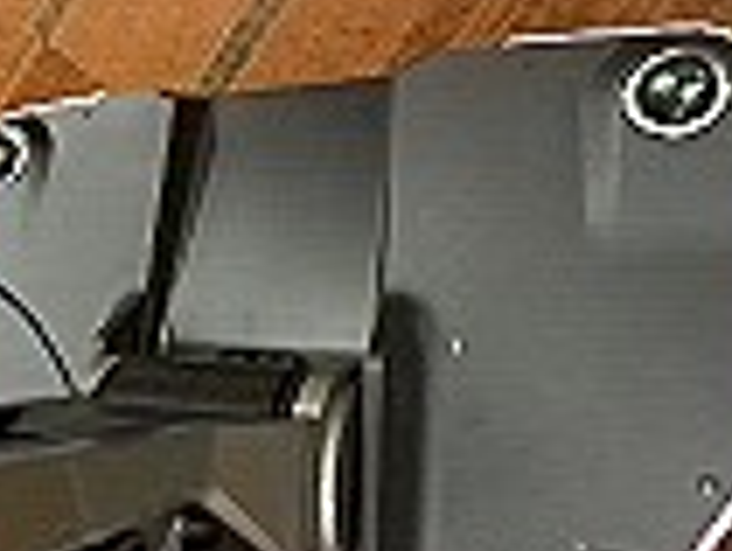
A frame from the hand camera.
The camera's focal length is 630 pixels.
### depth from camera for pixel [637, 101]
Reply in plain English.
41.7 centimetres or so.

### Pixel [435, 17] is how far from the camera? Reply in plain English.
The depth is 72.7 centimetres.

### Which one is closer to the lens, pixel [366, 449] or pixel [289, 275], in this image? Reply in plain English.
Pretty sure it's pixel [366, 449].

### How far does pixel [463, 428] lie from the point of view of this shot? Reply in plain English.
It's about 40.3 centimetres away.

### Can you tell how far pixel [658, 108] is from the camera? Reply in plain English.
Roughly 41.5 centimetres from the viewpoint.

